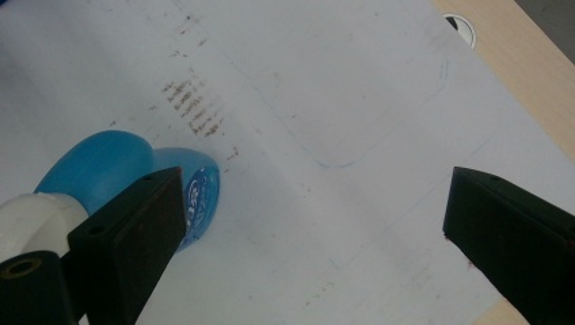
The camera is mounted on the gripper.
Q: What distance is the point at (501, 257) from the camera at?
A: 0.076 meters.
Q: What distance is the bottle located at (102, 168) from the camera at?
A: 0.141 meters.
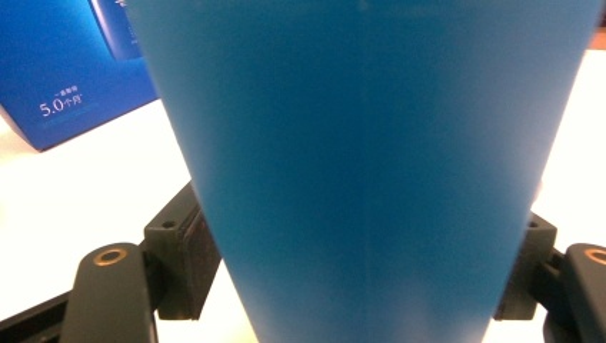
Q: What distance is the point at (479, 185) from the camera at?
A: 0.045 meters.
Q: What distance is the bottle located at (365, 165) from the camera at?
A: 0.042 meters.
